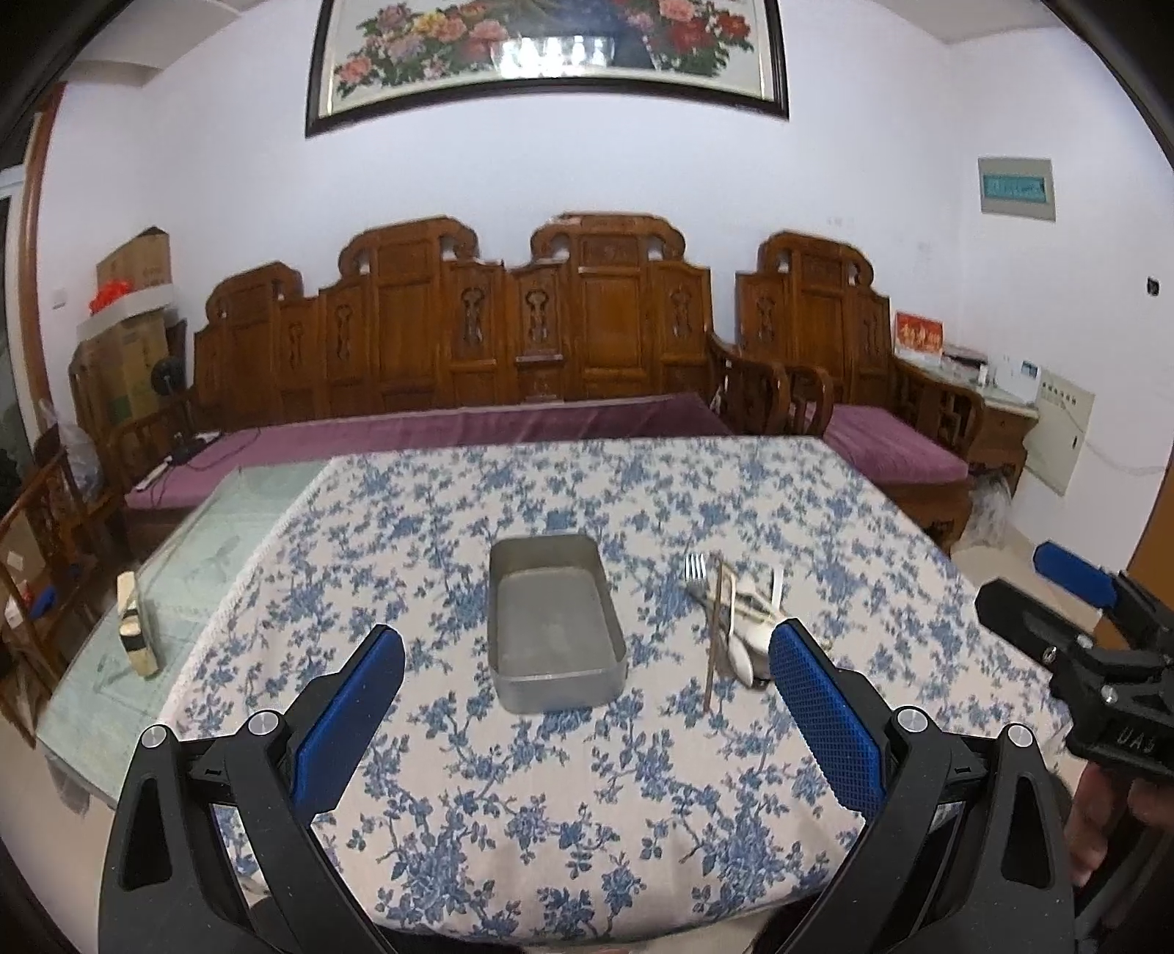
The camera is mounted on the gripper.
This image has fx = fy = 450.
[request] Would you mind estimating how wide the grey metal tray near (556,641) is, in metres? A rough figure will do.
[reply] 0.14
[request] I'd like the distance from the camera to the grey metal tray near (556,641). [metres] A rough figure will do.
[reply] 0.45
